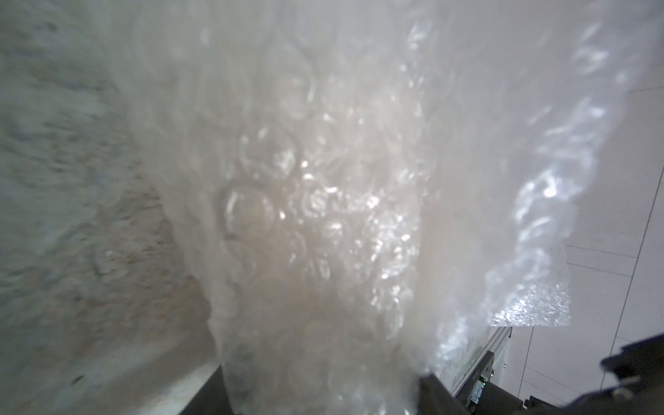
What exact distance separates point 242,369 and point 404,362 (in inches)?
2.06

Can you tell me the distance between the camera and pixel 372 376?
0.075 m

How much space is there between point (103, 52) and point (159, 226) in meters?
0.046

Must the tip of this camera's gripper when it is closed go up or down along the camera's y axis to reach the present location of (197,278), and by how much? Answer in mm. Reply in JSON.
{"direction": "up", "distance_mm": 28}

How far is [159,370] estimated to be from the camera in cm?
8.0

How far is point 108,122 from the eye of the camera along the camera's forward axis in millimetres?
63

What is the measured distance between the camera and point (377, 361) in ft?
0.250

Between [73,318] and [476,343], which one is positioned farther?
[476,343]

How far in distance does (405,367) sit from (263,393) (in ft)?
0.151

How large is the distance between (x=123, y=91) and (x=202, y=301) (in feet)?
0.219

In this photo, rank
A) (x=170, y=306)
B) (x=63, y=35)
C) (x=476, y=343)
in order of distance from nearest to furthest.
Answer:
(x=63, y=35)
(x=170, y=306)
(x=476, y=343)

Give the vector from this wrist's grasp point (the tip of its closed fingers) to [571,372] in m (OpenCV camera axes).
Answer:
(0.588, 0.308, 0.457)

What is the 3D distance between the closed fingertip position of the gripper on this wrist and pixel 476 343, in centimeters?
39.0

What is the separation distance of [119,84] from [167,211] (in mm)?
35

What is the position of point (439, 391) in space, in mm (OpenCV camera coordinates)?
(30, 44, 61)

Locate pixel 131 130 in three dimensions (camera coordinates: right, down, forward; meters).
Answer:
(-0.056, -0.022, 0.066)

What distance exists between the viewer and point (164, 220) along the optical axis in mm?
75

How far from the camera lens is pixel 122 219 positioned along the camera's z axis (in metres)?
0.068

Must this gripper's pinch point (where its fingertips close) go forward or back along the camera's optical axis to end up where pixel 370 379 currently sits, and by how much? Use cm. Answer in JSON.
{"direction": "back", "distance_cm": 2.1}

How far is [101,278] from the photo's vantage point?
6.7 cm

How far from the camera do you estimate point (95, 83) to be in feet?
0.198

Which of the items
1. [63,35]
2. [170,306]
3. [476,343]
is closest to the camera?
[63,35]

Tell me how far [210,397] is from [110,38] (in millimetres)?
90

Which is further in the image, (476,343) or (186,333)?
(476,343)

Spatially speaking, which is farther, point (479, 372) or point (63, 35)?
point (479, 372)

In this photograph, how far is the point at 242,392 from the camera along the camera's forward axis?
65mm

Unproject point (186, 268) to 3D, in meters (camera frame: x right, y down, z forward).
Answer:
(-0.049, 0.019, 0.081)
